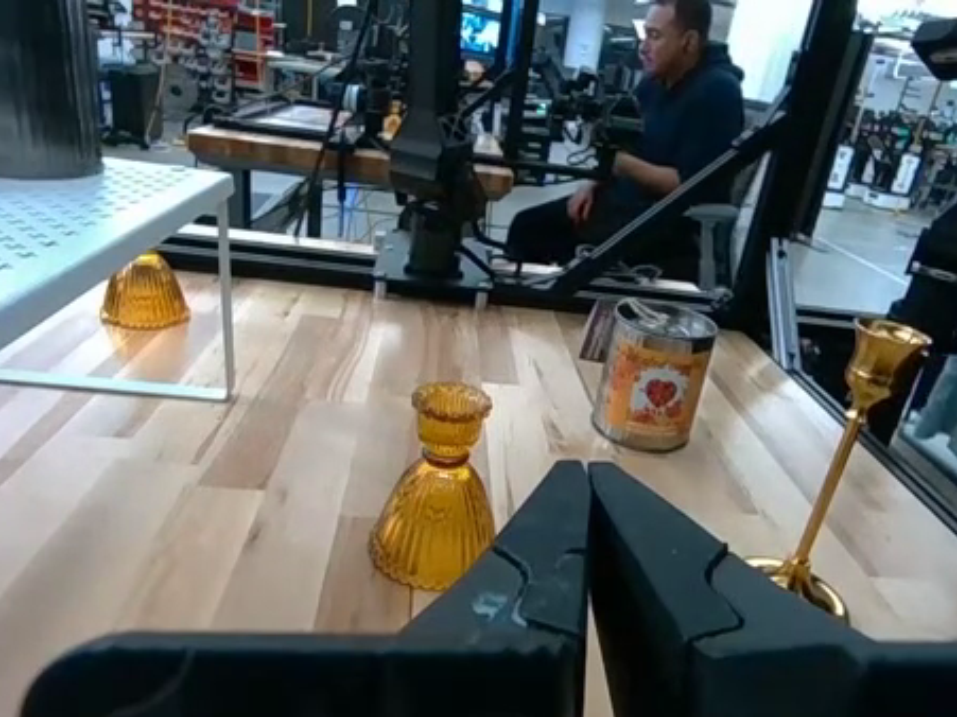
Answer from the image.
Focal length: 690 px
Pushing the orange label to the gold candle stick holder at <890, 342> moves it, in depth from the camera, closer
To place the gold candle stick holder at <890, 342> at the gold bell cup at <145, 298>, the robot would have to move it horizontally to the left in the image.
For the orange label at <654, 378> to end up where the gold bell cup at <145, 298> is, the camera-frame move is 41 cm to the left, 7 cm up and 9 cm forward.
